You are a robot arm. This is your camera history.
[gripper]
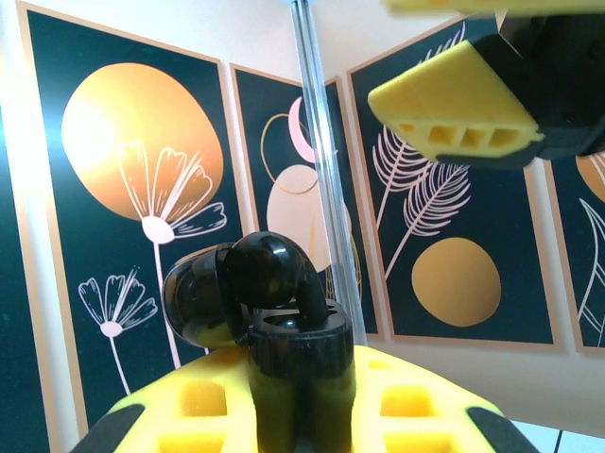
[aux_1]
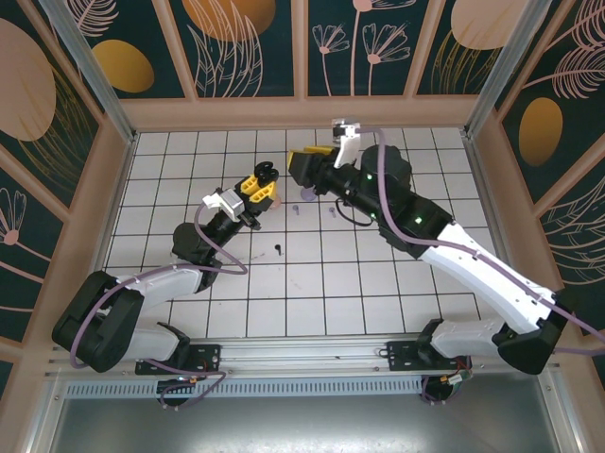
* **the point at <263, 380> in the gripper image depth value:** 66 mm
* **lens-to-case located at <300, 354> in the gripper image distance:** 62 mm
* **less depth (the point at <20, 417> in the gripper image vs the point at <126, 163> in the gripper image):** the point at <20, 417> in the gripper image
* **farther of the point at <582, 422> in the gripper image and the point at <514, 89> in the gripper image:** the point at <582, 422> in the gripper image
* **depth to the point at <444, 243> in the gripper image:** 758 mm
